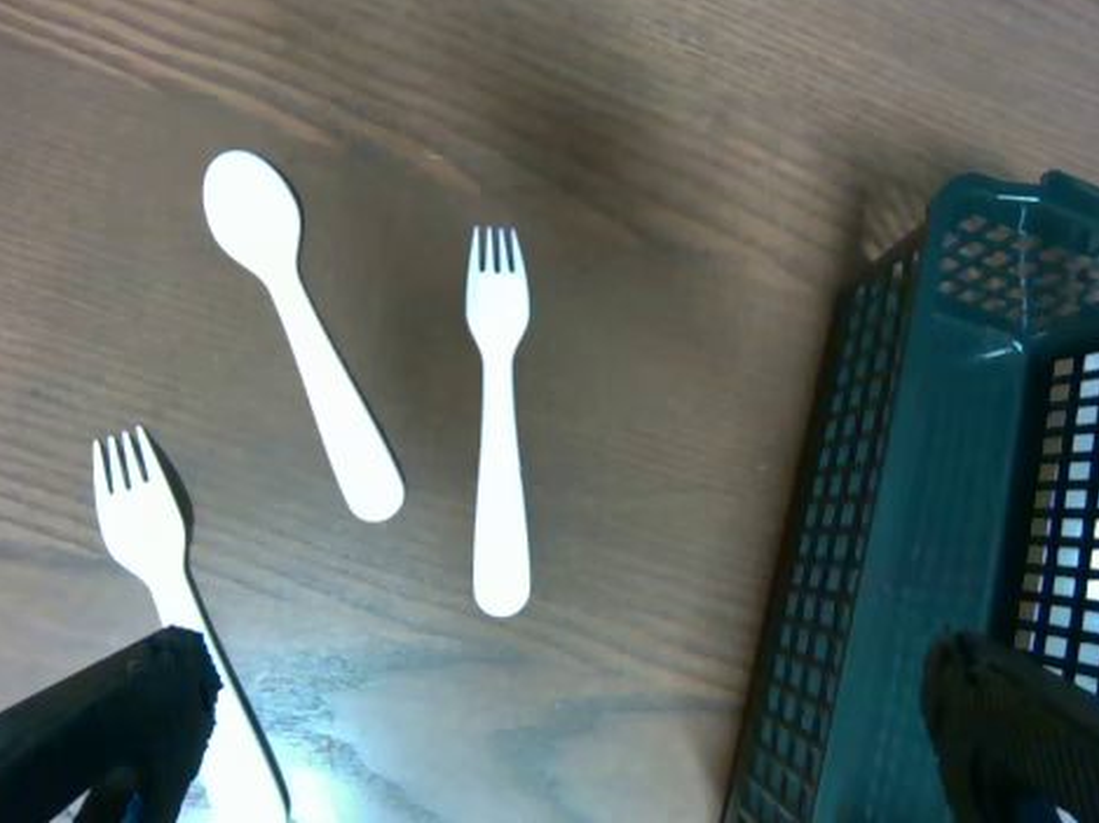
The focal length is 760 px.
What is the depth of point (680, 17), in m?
0.355
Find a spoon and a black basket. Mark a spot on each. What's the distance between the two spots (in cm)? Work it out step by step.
Spoon: pixel (251, 205), depth ≈ 30.6 cm
Black basket: pixel (1001, 507), depth ≈ 34.8 cm
Difference across the image ≈ 35.1 cm
Depth difference = 34.8 - 30.6 = 4.2 cm
Straight-line distance = √(difference across the image² + depth difference²) = √(35.1² + 4.2²) = 35.4 cm
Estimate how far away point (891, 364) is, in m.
0.280
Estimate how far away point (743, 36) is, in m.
0.361
